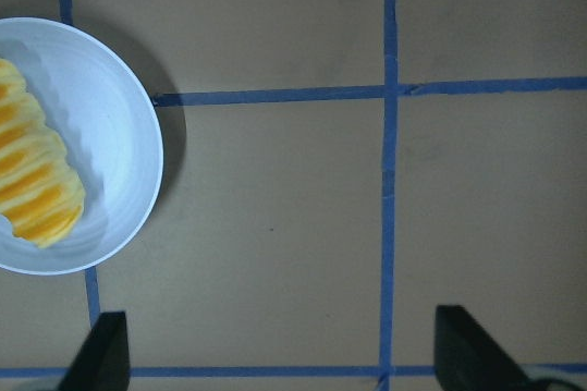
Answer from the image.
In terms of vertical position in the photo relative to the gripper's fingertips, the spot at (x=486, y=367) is further down.
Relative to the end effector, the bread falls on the left.
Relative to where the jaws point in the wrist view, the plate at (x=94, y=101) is 6 cm up.
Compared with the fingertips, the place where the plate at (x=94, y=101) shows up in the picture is higher.
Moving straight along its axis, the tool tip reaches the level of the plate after 24 cm.
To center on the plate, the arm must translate left.
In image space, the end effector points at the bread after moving up.
